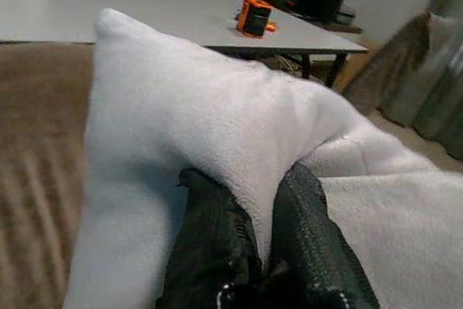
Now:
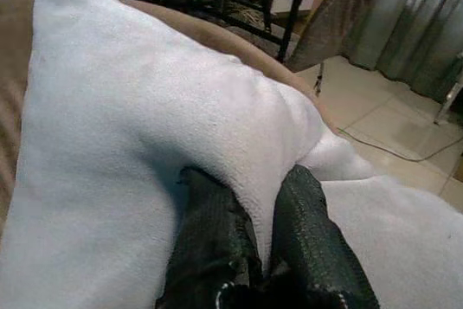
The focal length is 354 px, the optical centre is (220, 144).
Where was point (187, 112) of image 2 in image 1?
moved
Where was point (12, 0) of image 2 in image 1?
[46, 61]
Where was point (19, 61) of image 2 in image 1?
[41, 132]
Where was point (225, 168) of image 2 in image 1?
moved
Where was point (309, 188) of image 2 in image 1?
on the gripper
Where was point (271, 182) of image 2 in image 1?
moved
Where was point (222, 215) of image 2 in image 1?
on the gripper
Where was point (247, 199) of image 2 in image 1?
moved
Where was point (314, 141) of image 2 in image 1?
moved
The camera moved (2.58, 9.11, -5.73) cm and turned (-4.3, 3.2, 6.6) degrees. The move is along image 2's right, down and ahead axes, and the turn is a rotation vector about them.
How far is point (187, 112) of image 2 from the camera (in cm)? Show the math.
Match in image 1: it moved, so can't triangulate
Estimated depth ≈ 8.6 cm
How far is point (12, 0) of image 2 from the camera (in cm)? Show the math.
Match in image 1: (46, 61)
Lens distortion: small
With the camera's turn undone = (46, 61) rotated by (4.3, -3.2, -6.6) degrees = (7, 52)
Parallax in y = 52 - 0 = 52 px
Pixels from centre = 52 - 144 = -92 px
Depth = (focal length × move down - pixels from centre × move ahead) / parallax = (354 × 9.11 - (-92) × (-5.73)) / 52 = (3224.94 - 527.16) / 52 = 2697.78 / 52 = 51.9 cm
